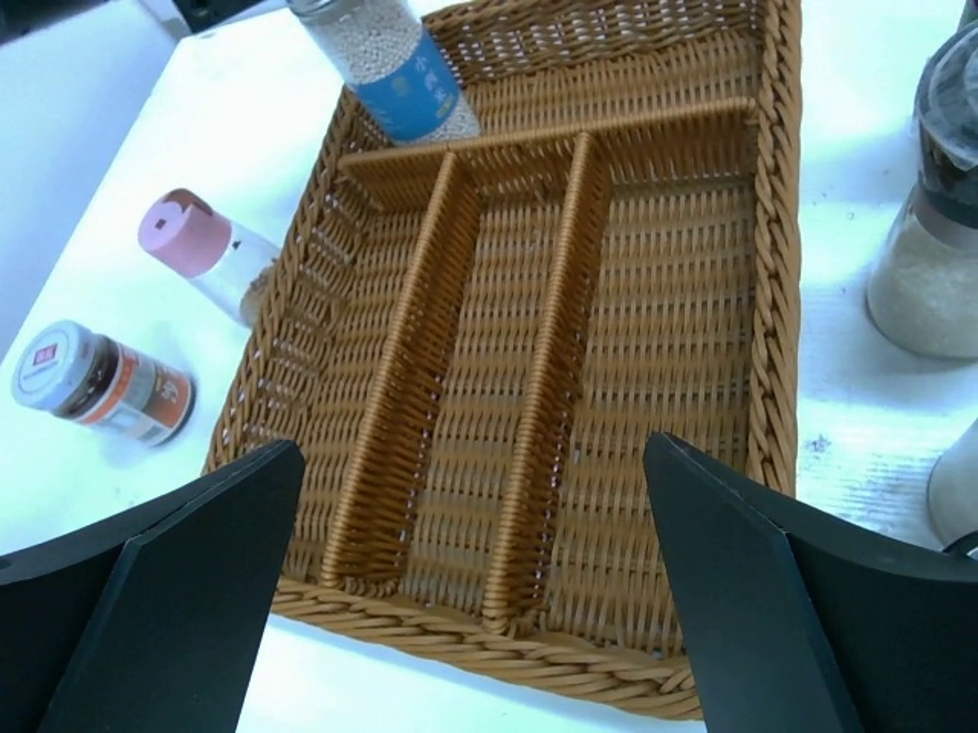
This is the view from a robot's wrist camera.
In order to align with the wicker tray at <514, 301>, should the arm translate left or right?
Right.
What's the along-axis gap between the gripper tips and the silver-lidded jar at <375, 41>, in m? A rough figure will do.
0.27 m.
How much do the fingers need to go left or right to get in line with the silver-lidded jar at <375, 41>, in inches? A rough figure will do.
Left by 2 in.
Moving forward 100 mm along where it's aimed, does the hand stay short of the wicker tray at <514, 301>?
Yes.
